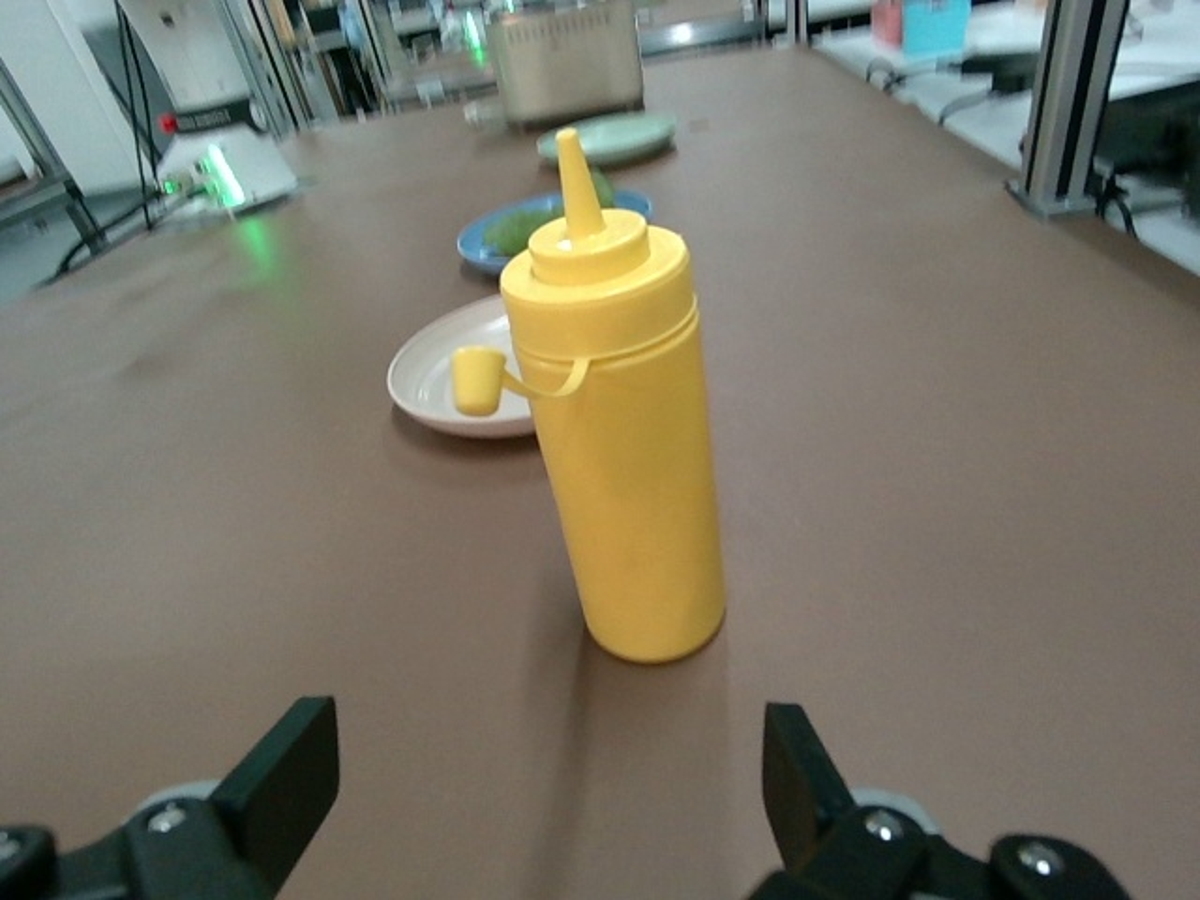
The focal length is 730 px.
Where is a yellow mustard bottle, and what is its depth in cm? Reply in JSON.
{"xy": [597, 291], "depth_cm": 20.8}
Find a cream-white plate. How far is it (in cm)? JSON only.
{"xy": [419, 374], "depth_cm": 52.5}
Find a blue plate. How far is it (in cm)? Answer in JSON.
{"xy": [473, 248], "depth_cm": 71.6}
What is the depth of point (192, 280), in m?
0.863
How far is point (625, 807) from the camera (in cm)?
25.3
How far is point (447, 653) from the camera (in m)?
0.322
